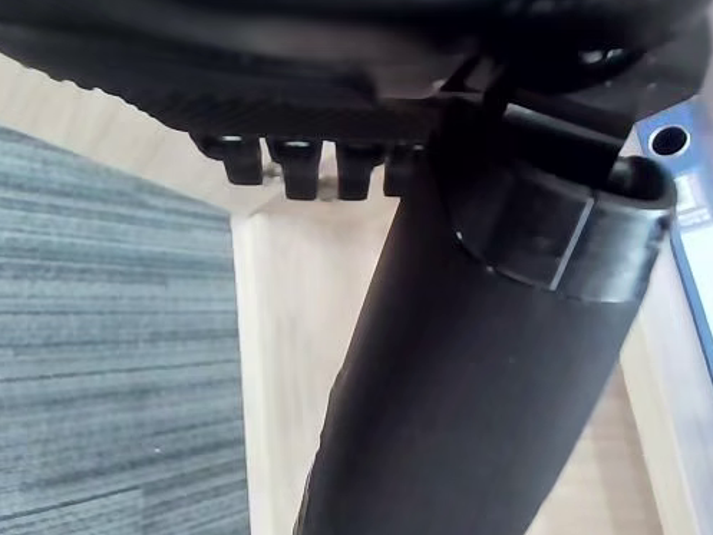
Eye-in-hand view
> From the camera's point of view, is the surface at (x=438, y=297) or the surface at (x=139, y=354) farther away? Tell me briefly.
Probably the surface at (x=139, y=354).
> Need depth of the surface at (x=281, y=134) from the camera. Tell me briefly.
Roughly 78 millimeters.
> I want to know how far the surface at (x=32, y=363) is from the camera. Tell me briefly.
Approximately 434 millimeters.
